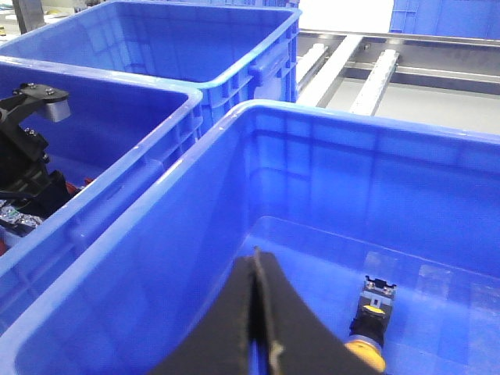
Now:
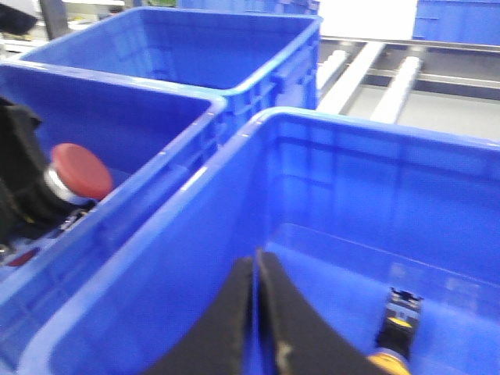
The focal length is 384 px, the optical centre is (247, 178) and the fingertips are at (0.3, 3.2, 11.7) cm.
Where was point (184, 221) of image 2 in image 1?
[159, 215]
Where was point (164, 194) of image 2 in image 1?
[138, 189]
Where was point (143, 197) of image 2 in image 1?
[116, 192]
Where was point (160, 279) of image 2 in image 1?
[135, 275]
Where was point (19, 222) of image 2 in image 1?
out of view
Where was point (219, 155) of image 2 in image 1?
[195, 148]
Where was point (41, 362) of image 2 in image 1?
[8, 363]
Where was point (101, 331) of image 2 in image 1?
[72, 330]
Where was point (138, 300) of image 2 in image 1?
[112, 297]
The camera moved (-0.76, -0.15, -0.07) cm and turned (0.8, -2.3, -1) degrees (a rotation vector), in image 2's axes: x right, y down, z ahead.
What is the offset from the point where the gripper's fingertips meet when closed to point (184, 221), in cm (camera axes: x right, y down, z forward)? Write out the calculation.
In image 1: (159, 215)
Lens distortion: small
Corrected for the turn = (159, 215) rotated by (-0.8, 2.3, 1) degrees = (174, 219)
Parallax in x = 174 - 184 = -10 px
Pixels from centre = 174 - 247 = -73 px
Depth = (focal length * move right - pixels from centre * move ahead) / parallax = (384 * (-0.76) - (-73) * (-0.07)) / (-10) = (-291.84 - 5.11) / (-10) = -296.95 / (-10) = 29.7 cm
Right of the camera = (x - centre x) * depth / focal length = (184 - 247) * 29.7 / 384 = -4.9 cm
Down from the camera = (y - centre y) * depth / focal length = (221 - 178) * 29.7 / 384 = 3.3 cm
Offset = (right, down, depth) - fingertips = (-4.9, 3.3, 29.7) - (0.3, 3.2, 11.7) = (-5.2, 0.1, 18.0) cm
If I closed now, would that point be between the fingertips? no
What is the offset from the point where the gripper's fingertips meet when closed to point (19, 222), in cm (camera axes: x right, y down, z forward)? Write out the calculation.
In image 1: out of view, so can't triangulate
Depth by eye: about 21.8 cm
Right of the camera = (x - centre x) * depth / focal length = (19 - 247) * 21.8 / 384 = -12.9 cm
Down from the camera = (y - centre y) * depth / focal length = (222 - 178) * 21.8 / 384 = 2.5 cm
Offset = (right, down, depth) - fingertips = (-12.9, 2.5, 21.8) - (0.3, 3.2, 11.7) = (-13.2, -0.7, 10.1) cm
If I closed now, would that point be between the fingertips? no
